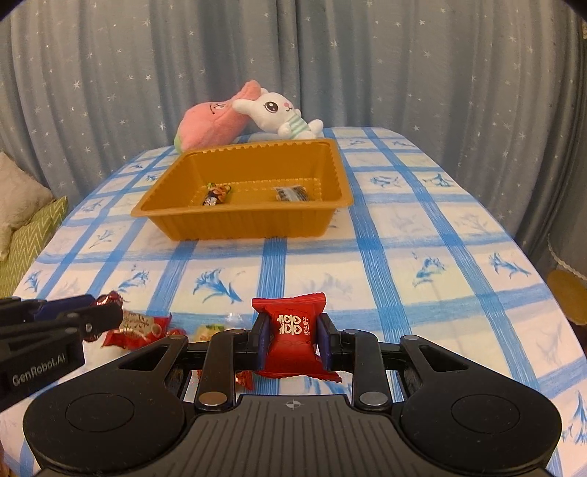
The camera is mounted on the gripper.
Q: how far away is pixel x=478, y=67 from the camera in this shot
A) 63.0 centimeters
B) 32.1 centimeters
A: A
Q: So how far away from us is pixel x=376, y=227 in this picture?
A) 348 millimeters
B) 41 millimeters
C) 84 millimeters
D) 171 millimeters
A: A
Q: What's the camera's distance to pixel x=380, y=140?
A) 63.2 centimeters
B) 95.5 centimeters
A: A
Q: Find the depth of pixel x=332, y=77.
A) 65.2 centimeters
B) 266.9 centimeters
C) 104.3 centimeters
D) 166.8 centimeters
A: A
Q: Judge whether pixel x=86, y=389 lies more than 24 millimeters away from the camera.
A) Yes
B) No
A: A
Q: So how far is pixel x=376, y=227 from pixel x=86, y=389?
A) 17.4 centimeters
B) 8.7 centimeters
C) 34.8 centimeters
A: C
